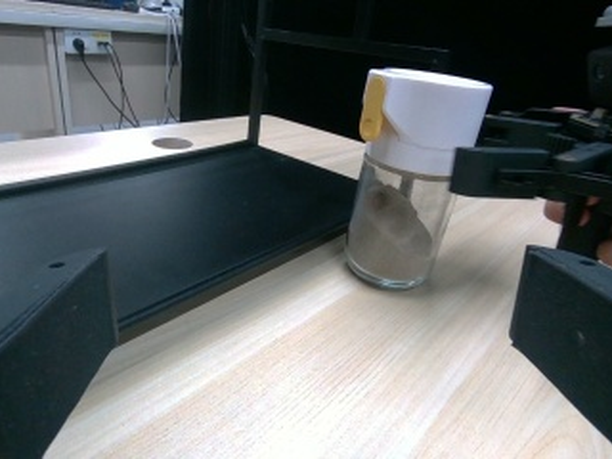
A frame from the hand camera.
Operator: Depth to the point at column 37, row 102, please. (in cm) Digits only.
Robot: 140.0
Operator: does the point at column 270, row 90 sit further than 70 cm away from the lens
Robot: Yes
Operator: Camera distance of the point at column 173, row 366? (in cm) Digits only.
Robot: 19.2
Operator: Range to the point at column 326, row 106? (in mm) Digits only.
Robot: 1309
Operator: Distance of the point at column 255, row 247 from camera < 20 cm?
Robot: No
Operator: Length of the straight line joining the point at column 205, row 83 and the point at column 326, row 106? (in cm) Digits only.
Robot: 50.2
